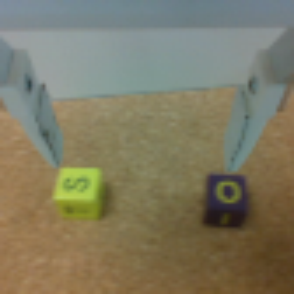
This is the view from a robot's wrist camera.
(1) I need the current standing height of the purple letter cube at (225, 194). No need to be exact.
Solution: 3 cm
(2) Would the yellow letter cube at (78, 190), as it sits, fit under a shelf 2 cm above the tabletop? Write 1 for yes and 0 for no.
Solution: 0
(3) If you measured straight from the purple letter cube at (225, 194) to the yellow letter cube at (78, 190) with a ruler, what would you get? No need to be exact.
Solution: 13 cm
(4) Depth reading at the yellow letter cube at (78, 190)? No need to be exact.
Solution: 32 cm
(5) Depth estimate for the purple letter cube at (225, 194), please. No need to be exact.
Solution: 32 cm
